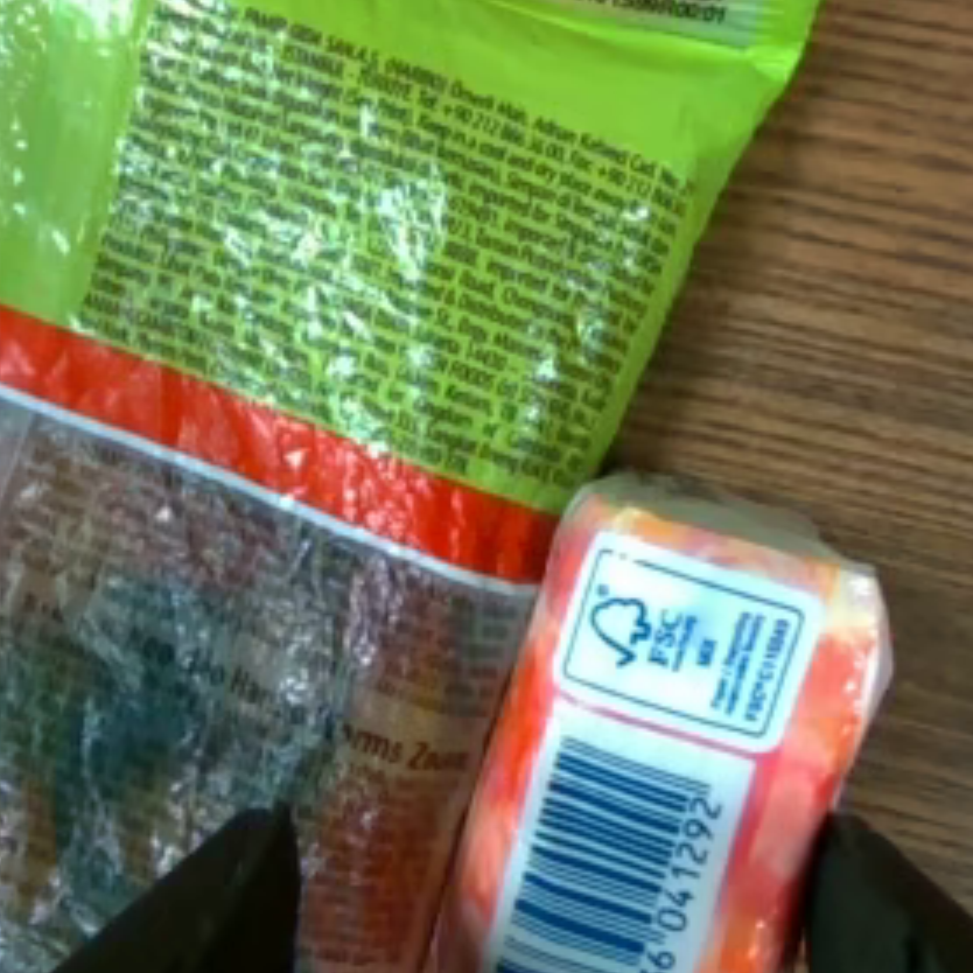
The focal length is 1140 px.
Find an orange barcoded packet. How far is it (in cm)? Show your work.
Position in the image: (694, 694)
Edges: (487, 763), (807, 868)
Size in pixels = sqrt((807 - 487)^2 + (868 - 763)^2) = 337 px
Physical size ≈ 2.6 cm
Depth = focal length * physical size / size in pixels = 1140 * 2.6 / 337 = 8.8 cm
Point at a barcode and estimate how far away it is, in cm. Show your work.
Position in the image: (635, 820)
Edges: (511, 891), (700, 941)
Size in pixels = sqrt((700 - 511)^2 + (941 - 891)^2) = 196 px
Physical size ≈ 1.5 cm
Depth = focal length * physical size / size in pixels = 1140 * 1.5 / 196 = 8.7 cm
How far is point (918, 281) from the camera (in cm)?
13.6
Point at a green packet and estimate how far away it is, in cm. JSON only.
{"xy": [145, 155], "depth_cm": 12.3}
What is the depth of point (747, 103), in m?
0.127
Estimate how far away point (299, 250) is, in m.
0.123
